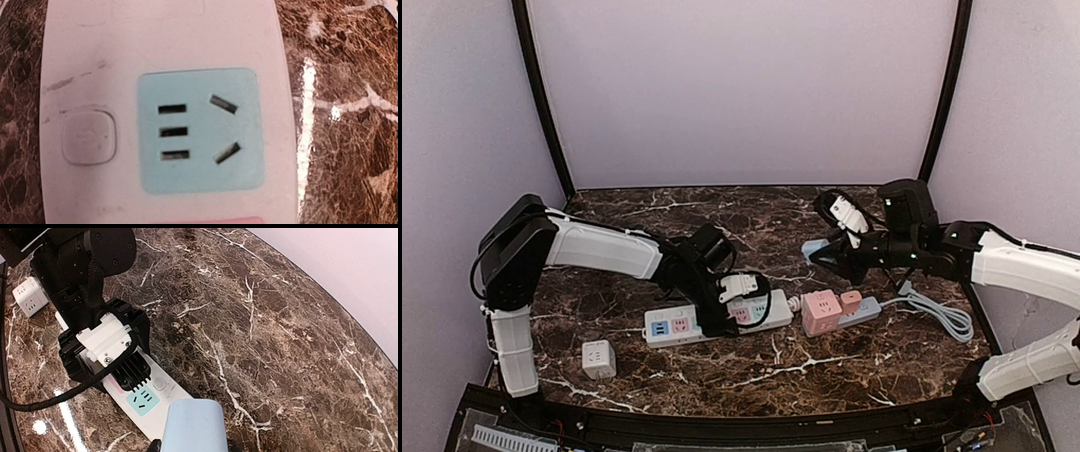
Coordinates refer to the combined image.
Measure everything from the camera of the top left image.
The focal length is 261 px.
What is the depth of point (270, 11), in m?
0.071
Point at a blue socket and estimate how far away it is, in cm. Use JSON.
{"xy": [199, 130], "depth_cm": 6.9}
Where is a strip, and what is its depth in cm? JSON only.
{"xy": [90, 53], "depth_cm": 7.2}
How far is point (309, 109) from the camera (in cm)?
9.9
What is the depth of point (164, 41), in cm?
7.1
